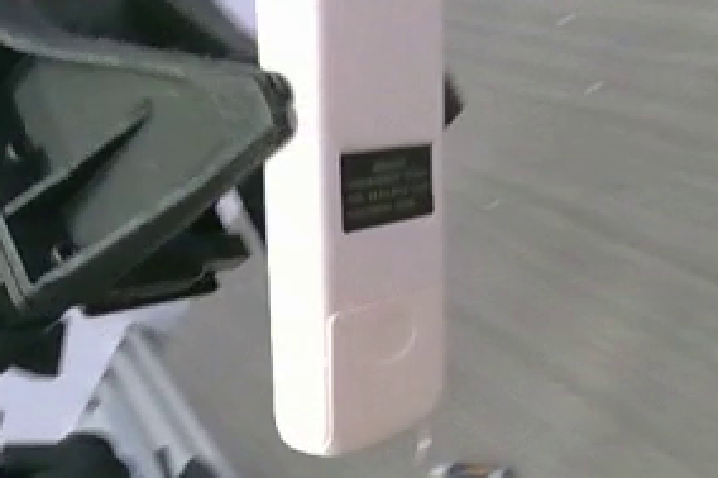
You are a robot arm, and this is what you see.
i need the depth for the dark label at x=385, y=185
Roughly 217 millimetres.
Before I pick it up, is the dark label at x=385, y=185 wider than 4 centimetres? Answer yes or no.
no
